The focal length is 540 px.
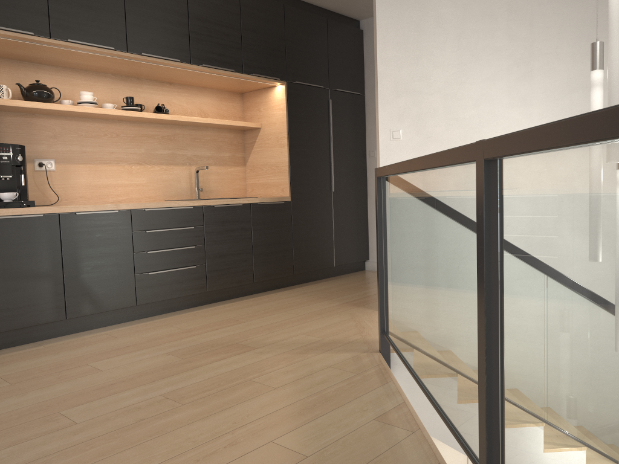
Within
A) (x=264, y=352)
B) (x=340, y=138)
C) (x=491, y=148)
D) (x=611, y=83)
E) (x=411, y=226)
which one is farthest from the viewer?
(x=340, y=138)

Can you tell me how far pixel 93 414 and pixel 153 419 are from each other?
28 centimetres

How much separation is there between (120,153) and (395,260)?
9.04ft

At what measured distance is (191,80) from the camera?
4.61 metres

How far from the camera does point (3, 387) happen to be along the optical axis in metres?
2.57

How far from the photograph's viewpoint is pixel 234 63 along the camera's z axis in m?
4.44

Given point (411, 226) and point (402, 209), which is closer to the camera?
point (411, 226)

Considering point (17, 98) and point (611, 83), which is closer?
point (611, 83)

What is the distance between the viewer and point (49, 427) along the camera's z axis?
6.90ft

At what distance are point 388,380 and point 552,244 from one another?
5.27ft

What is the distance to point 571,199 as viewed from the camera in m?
0.96

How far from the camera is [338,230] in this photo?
217 inches

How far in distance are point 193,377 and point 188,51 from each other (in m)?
2.59

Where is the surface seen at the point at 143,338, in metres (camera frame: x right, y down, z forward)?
(-1.05, 0.67, 3.38)

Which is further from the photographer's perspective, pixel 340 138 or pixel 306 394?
pixel 340 138

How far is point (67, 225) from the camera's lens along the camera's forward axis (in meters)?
3.46

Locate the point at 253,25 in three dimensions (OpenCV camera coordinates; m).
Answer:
(-0.48, -1.77, 4.58)

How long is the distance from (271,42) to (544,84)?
7.55 feet

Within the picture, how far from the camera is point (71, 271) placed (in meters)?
3.49

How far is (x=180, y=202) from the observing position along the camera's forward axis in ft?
13.4

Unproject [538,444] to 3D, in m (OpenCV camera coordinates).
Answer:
(0.48, 0.45, 1.13)

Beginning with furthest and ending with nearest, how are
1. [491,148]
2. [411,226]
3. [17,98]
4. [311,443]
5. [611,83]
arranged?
[17,98] > [611,83] > [411,226] > [311,443] > [491,148]

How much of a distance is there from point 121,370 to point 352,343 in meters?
1.27
